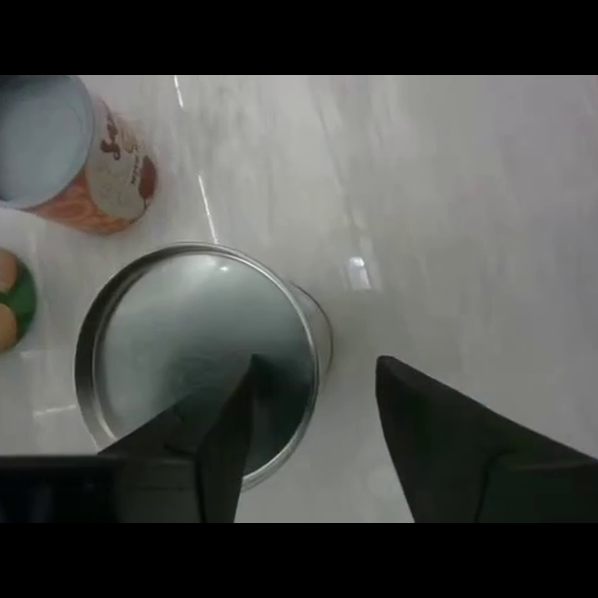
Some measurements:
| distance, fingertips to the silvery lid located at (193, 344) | 3.4 centimetres |
